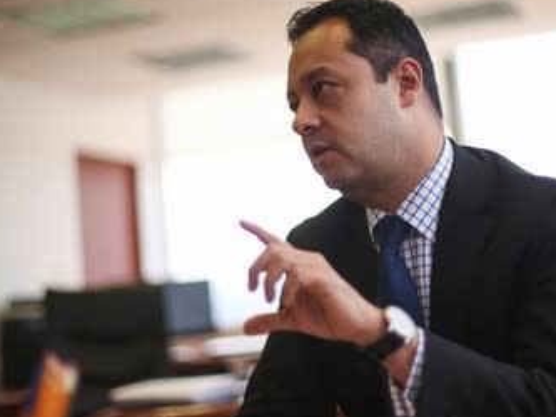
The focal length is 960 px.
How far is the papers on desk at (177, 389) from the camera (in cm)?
259.4
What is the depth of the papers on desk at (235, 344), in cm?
364.5
